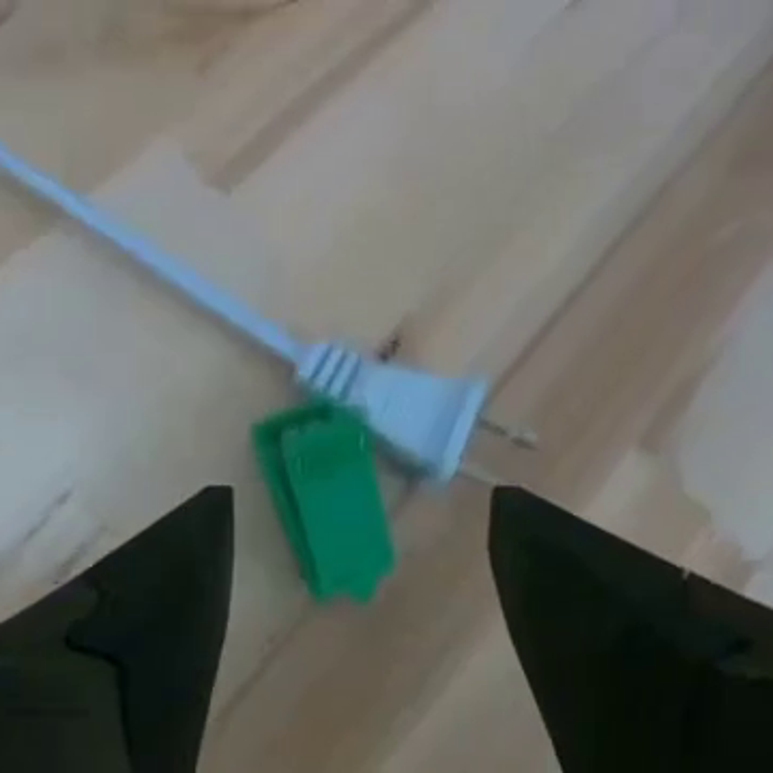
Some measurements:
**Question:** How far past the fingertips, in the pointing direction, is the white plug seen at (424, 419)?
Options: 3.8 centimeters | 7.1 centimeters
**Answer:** 3.8 centimeters

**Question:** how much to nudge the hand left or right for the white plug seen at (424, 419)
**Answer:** right 1.5 centimeters

